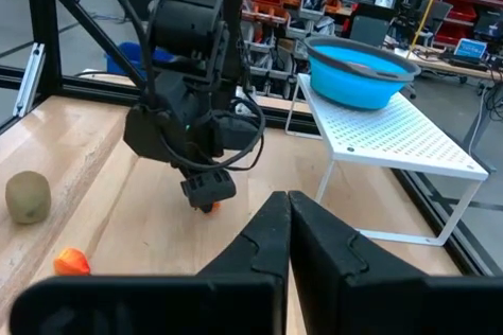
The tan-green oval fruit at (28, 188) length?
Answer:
around 6.4 cm
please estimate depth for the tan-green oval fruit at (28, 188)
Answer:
around 40.9 cm
